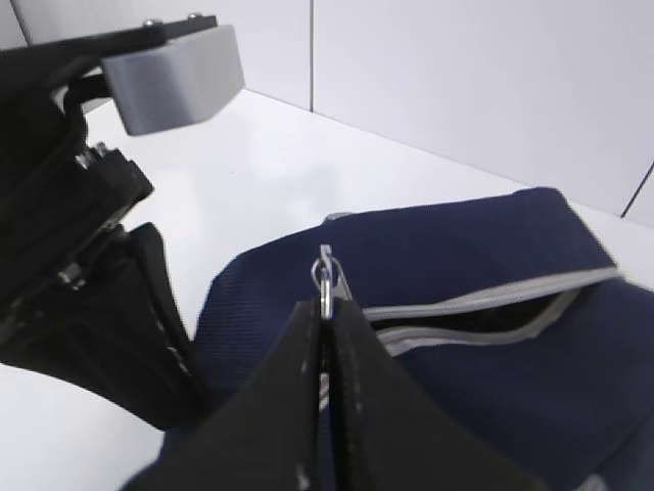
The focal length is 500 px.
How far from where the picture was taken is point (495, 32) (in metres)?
0.488

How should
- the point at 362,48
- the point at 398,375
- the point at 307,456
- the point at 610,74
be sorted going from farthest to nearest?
the point at 362,48 > the point at 610,74 > the point at 398,375 > the point at 307,456

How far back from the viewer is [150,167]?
0.620m

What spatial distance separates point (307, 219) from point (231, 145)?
170 mm

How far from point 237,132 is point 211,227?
18.0 cm

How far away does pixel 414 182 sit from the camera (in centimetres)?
59.4

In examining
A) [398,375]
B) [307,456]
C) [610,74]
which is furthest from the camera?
[610,74]

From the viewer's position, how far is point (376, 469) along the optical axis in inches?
2.32

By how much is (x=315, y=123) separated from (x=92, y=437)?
0.457 metres

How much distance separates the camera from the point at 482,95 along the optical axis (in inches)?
21.15

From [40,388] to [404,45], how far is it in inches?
18.54

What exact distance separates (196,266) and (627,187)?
17.62 inches

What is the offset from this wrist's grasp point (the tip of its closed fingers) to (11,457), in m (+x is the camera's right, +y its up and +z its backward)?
(-0.224, -0.138, -0.236)

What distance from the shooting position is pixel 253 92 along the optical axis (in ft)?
2.376

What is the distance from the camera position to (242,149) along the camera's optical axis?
0.643 meters

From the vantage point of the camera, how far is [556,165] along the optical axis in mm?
547

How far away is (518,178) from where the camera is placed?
22.92 inches

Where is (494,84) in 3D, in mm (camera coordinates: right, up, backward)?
(171, 148, -523)

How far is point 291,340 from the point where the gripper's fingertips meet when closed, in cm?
2.7

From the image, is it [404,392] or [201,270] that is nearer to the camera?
[404,392]

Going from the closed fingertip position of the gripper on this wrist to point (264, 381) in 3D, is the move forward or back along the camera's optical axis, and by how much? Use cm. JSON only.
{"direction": "back", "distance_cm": 3.8}

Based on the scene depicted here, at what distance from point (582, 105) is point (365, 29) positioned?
240 mm

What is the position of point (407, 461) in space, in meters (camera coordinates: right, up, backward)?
(0.009, -0.028, -0.061)

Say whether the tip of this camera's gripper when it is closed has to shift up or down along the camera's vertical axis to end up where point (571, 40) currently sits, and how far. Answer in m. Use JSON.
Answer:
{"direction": "up", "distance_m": 0.194}

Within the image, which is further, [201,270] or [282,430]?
[201,270]

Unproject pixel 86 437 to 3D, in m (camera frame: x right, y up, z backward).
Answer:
(-0.176, -0.153, -0.367)

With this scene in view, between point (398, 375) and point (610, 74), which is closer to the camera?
point (398, 375)
